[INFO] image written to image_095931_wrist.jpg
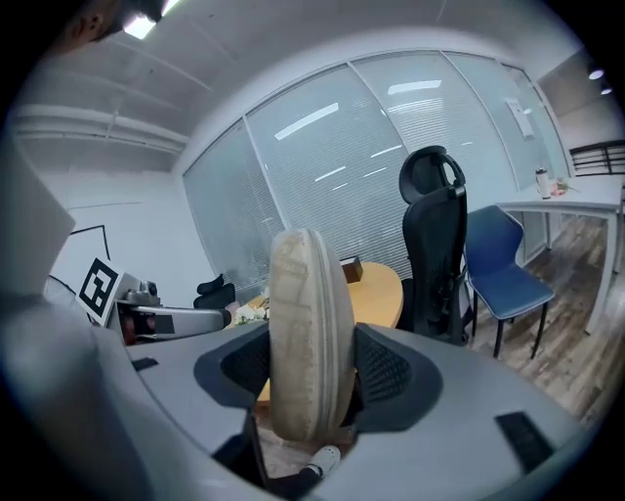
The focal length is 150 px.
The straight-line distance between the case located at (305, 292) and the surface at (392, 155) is 119.2 cm.
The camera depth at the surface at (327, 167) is 100.6 cm.
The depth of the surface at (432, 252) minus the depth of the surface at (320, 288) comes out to 32.7 cm.
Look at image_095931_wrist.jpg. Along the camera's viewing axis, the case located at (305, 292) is 7.6 cm out.
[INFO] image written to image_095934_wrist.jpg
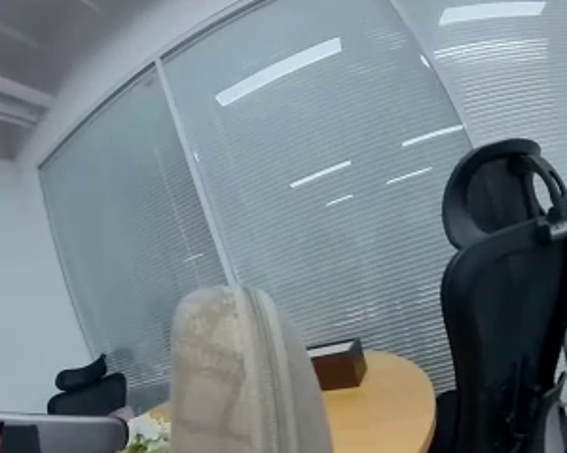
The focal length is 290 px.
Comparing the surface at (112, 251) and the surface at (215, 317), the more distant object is the surface at (112, 251).
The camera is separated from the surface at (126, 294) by 134.6 cm.
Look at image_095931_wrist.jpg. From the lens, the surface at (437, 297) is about 47.7 cm away.
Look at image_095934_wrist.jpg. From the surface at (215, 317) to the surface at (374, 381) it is 65.9 cm.
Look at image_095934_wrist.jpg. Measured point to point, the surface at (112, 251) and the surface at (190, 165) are 62.5 cm apart.
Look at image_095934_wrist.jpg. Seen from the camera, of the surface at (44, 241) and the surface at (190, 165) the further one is the surface at (44, 241).
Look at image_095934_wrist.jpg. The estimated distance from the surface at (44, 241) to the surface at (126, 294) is 79.2 cm.
